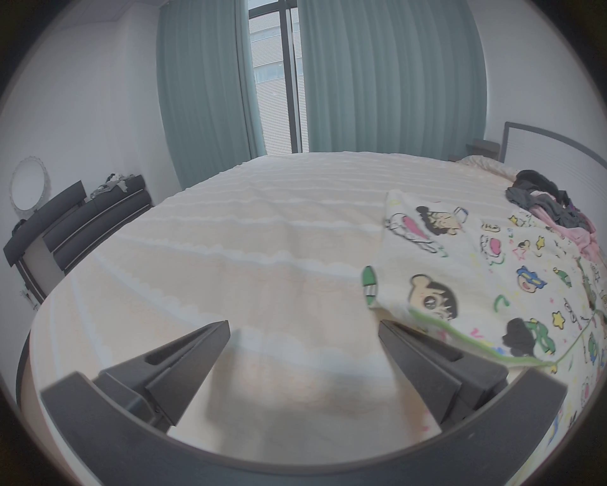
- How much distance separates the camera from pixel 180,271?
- approx. 15.2 centimetres
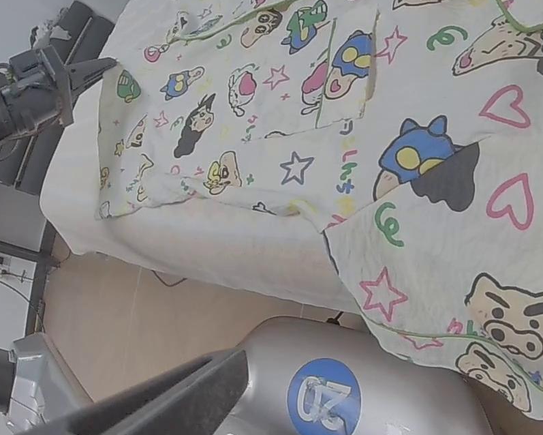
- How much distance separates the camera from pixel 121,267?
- approx. 143.7 centimetres
